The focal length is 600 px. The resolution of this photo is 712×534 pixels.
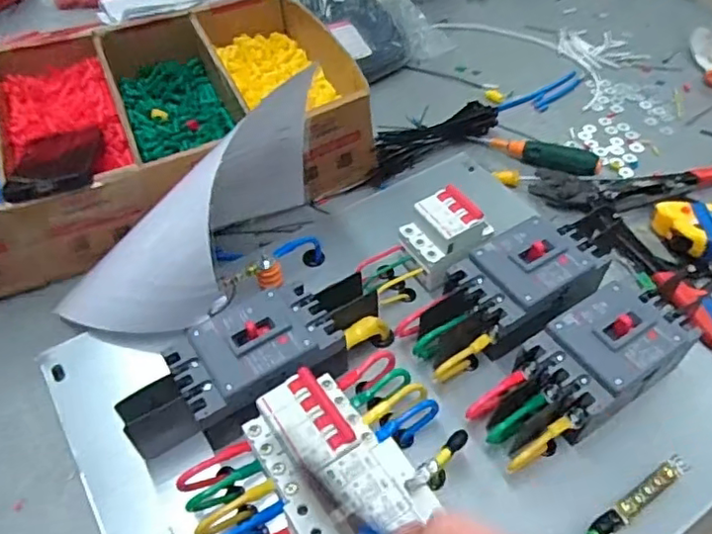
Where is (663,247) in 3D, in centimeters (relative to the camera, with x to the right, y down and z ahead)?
(33.3, -2.1, 65.1)

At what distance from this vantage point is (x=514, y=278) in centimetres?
51.1

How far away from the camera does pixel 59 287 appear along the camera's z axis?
623 millimetres

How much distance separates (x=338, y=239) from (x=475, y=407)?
0.255m

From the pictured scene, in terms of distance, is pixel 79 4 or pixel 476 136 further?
pixel 79 4

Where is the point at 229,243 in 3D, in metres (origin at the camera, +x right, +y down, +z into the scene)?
(-0.137, -0.025, 0.652)

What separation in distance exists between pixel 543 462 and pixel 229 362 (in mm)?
258

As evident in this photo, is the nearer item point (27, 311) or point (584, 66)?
point (27, 311)

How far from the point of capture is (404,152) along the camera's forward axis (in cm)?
75.4

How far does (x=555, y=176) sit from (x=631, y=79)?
285 millimetres

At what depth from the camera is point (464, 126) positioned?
2.549 ft

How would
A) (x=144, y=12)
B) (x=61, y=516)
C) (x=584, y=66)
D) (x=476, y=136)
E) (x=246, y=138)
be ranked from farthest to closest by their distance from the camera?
(x=144, y=12)
(x=584, y=66)
(x=476, y=136)
(x=246, y=138)
(x=61, y=516)

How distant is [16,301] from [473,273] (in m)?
0.456

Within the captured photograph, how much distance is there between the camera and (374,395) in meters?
0.496

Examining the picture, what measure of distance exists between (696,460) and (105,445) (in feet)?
1.546

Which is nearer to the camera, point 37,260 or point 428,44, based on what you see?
point 37,260

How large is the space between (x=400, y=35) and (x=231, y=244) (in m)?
0.475

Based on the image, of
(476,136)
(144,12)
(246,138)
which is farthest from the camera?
(144,12)

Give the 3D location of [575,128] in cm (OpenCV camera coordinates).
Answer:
(29.4, -18.6, 80.6)

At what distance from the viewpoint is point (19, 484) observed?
0.484m

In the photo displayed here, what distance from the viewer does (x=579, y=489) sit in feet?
1.540

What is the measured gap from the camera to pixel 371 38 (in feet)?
2.994

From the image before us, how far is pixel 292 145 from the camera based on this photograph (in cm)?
63.9
